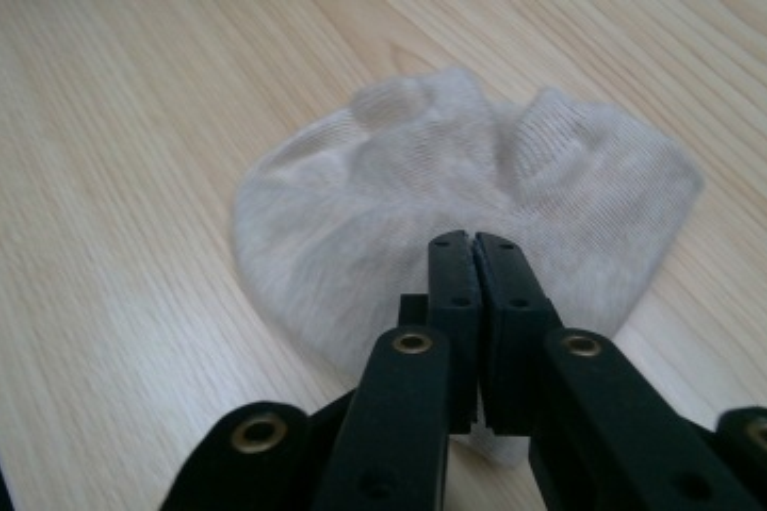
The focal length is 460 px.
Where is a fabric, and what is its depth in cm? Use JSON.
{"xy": [431, 160], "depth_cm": 13.1}
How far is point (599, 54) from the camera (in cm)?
15.4
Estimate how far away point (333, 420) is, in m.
0.06
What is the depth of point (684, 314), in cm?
11.6
